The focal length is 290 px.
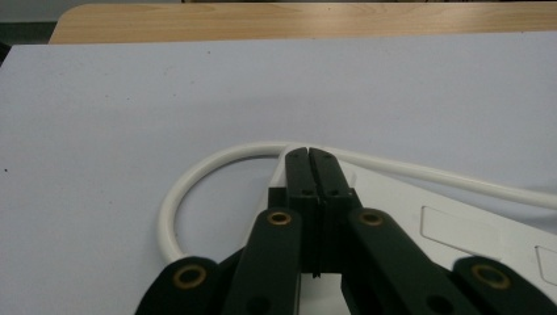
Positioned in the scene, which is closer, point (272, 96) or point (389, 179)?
point (389, 179)

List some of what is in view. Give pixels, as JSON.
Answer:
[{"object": "cord", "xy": [197, 177]}]

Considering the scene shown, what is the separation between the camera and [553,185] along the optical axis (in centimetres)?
16.0

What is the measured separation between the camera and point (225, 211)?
131 millimetres

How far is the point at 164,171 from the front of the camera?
14.1 centimetres

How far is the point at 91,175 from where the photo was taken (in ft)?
0.44

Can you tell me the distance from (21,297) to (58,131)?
0.266ft

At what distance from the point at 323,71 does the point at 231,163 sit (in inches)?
3.93

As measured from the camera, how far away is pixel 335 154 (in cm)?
14.7

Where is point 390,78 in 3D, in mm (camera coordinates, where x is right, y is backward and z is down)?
(81, -203, -57)

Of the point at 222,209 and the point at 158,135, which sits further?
the point at 158,135

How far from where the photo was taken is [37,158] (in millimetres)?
138

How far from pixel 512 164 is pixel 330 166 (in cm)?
14.1

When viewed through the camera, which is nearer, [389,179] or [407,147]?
[389,179]

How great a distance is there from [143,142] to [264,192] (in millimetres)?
72

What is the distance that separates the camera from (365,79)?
0.654ft

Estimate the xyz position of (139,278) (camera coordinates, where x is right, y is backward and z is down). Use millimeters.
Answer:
(-54, -111, 48)

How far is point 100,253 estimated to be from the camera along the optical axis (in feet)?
0.38
